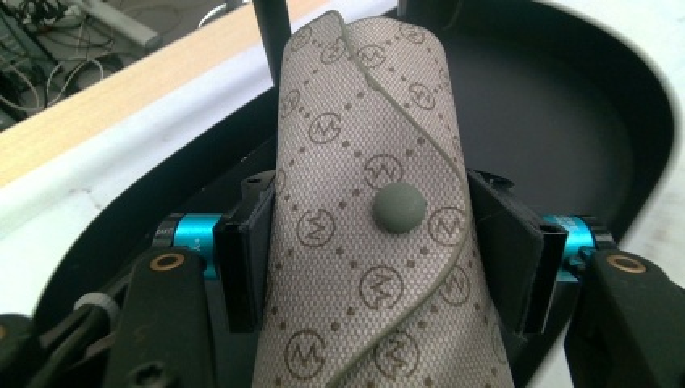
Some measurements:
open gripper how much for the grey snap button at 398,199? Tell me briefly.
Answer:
That'd be about 13 millimetres.
